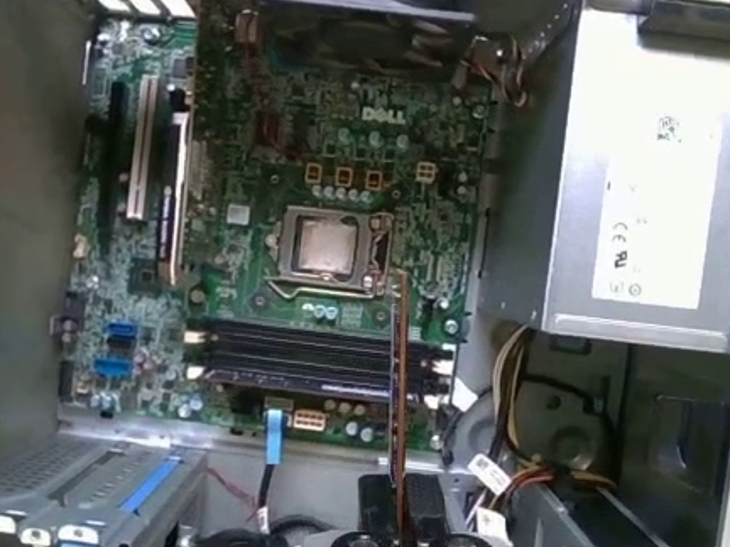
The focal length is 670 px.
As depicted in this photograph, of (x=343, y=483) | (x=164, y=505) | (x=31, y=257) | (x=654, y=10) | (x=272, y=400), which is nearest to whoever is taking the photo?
(x=654, y=10)

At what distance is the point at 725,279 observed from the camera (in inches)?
10.55

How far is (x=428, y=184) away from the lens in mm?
409

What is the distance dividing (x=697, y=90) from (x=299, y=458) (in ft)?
0.995

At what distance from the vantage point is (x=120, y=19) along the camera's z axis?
406 mm

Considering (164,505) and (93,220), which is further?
(93,220)

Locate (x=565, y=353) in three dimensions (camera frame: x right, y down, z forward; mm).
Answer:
(125, 50, 420)

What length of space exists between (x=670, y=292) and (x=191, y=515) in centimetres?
28.6

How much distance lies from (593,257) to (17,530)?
26.2 centimetres

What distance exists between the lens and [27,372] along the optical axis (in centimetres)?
36.6

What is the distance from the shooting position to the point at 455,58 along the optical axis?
1.033 feet

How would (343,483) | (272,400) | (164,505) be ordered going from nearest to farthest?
(164,505) < (272,400) < (343,483)

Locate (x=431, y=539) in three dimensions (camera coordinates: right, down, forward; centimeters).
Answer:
(1.3, 5.1, 12.7)

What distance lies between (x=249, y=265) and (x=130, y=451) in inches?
5.25

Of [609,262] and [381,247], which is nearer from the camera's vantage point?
[609,262]

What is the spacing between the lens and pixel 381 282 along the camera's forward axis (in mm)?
405

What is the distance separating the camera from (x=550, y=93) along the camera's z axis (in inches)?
11.90

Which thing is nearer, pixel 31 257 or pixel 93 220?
pixel 31 257

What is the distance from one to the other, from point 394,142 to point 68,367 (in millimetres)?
244

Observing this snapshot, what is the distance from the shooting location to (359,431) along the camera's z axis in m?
0.410

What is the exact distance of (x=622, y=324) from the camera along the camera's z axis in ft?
0.882

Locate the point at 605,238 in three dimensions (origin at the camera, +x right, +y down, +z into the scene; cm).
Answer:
(9.6, -1.4, 26.8)

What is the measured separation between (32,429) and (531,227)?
0.301 meters
